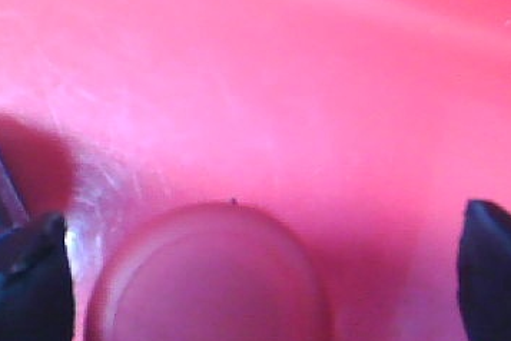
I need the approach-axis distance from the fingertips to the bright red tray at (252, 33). Something like 0.090 m.
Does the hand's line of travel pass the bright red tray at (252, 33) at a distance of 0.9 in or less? yes
